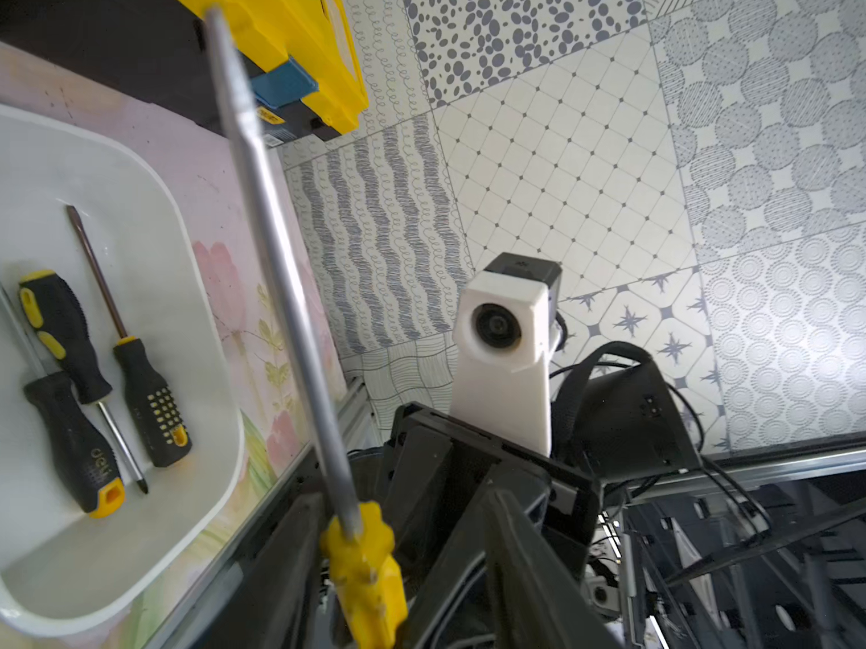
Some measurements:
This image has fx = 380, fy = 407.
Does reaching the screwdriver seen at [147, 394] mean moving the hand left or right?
Left, that's it.
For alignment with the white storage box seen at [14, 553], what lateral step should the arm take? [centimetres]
21.0 centimetres left to line up with the white storage box seen at [14, 553].
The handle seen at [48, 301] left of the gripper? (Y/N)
Y.
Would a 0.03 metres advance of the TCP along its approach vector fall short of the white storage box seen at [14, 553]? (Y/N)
Y.
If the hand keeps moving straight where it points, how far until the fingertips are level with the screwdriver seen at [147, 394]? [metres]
The screwdriver seen at [147, 394]: 0.159 metres.
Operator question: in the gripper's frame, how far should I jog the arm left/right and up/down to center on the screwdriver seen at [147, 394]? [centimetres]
In the end effector's frame, pointing the fingers straight at the screwdriver seen at [147, 394] calls for a shift of 18.8 centimetres left and 9.8 centimetres down.
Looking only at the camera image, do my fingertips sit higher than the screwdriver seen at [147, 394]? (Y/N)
N.
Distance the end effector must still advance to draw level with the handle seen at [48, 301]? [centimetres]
14.4 centimetres ahead.
